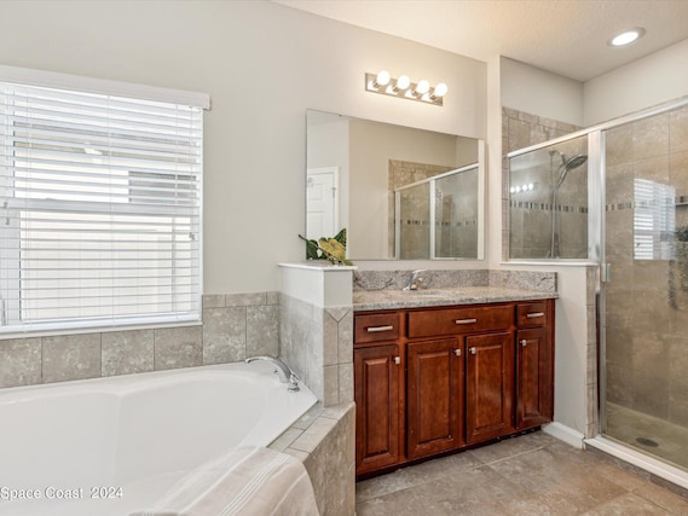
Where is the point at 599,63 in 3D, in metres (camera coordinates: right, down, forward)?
(1.93, -1.47, 2.78)

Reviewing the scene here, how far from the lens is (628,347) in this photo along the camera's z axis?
7.87ft

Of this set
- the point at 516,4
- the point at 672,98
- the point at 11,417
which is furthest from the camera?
the point at 672,98

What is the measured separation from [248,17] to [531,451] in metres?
2.90

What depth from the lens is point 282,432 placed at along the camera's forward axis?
127 centimetres

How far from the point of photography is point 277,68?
6.85 ft

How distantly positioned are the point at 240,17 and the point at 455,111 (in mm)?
1567

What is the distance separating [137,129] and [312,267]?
3.81 ft

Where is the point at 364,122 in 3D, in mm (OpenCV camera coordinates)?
(129, -867, 2321)

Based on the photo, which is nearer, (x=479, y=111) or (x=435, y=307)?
(x=435, y=307)

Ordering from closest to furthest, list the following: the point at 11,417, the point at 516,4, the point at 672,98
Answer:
the point at 11,417
the point at 516,4
the point at 672,98

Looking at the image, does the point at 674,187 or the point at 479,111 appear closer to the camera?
the point at 674,187

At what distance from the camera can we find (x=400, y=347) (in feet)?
5.86

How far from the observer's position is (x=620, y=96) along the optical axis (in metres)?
2.83

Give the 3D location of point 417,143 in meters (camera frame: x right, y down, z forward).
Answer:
(0.50, -0.79, 2.50)

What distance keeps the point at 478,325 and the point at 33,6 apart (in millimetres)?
2654

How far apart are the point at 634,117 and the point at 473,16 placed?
1.09 metres

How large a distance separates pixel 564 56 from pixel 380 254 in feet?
6.66

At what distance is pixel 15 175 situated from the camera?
1625 millimetres

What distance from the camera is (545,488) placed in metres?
1.73

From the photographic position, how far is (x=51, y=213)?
1685mm

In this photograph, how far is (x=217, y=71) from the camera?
1.95 meters

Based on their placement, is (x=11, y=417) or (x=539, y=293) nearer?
(x=11, y=417)
